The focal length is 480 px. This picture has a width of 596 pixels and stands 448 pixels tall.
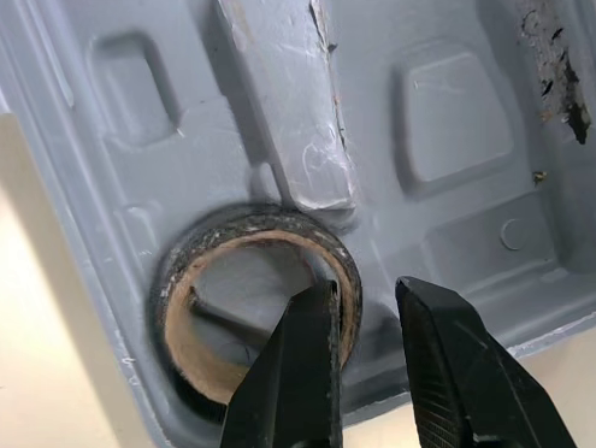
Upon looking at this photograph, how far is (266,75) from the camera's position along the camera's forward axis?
3.74 inches

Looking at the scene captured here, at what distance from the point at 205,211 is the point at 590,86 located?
0.287 feet

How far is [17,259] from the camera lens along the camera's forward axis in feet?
0.334

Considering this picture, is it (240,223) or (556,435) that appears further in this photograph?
(240,223)

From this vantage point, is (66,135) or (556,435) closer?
(556,435)

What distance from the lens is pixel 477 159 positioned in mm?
107

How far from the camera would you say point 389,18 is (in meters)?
0.105

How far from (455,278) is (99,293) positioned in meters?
0.076

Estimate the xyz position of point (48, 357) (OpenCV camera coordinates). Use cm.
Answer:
(-5.4, 2.9, 10.3)

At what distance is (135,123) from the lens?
0.099 meters

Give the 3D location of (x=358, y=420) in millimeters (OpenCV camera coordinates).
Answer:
(13, 41, 96)

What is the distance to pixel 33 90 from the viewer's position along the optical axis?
0.288 feet

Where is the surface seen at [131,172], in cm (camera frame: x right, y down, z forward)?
(-3.3, -1.0, 9.9)

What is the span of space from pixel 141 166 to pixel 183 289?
2.7cm

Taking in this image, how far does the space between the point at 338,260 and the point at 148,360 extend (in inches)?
1.68

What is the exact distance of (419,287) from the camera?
0.088 m

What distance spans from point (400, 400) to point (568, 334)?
39mm

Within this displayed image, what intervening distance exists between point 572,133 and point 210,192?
0.265 feet

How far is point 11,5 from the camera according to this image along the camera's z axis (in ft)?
0.289

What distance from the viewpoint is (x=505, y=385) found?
0.063 m
